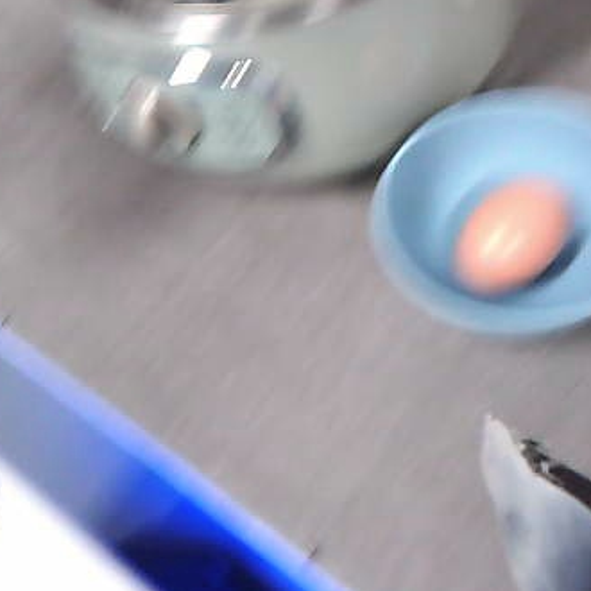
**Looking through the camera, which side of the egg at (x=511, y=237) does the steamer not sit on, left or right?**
right

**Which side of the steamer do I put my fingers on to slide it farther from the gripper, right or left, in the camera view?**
left

